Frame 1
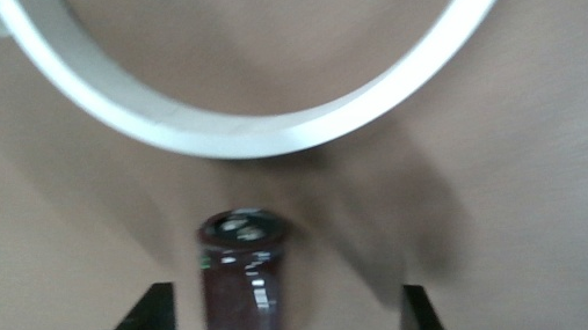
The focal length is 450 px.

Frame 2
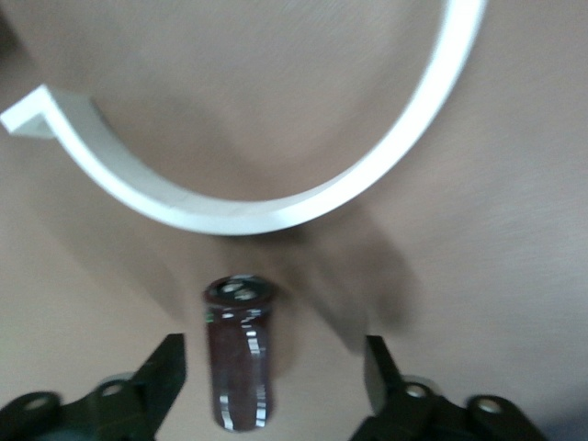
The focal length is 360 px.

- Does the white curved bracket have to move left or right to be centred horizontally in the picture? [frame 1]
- Right
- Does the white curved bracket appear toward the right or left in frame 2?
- Left
